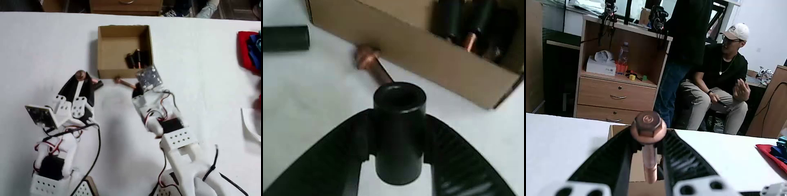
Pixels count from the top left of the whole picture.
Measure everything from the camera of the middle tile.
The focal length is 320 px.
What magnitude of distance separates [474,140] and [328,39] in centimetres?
13.2

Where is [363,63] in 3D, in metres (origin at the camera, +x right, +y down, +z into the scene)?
(-0.022, -0.024, 0.229)

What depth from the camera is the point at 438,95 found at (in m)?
0.24

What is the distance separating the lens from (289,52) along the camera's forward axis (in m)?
0.24

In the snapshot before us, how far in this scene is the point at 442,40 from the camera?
0.20 m

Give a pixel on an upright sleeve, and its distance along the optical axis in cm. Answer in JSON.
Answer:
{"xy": [400, 154], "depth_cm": 13.1}

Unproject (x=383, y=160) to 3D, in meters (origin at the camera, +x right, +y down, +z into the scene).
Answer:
(-0.004, 0.025, 0.135)

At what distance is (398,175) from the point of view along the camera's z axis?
13.7 centimetres

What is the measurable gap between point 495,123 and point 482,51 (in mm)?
57

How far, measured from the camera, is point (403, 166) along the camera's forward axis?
134 mm

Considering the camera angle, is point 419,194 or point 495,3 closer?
point 419,194

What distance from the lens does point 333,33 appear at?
0.25 m

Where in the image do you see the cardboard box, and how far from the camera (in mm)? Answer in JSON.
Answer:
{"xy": [389, 24], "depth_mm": 207}

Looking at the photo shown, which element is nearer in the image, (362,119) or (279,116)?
(362,119)

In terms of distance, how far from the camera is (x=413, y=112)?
0.12 m

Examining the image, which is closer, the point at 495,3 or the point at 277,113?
the point at 277,113

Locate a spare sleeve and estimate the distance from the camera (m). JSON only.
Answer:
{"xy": [281, 39], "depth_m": 0.228}

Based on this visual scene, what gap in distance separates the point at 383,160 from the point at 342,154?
30mm

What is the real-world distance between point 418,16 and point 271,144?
14.6 cm

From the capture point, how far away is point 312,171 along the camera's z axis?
100 millimetres
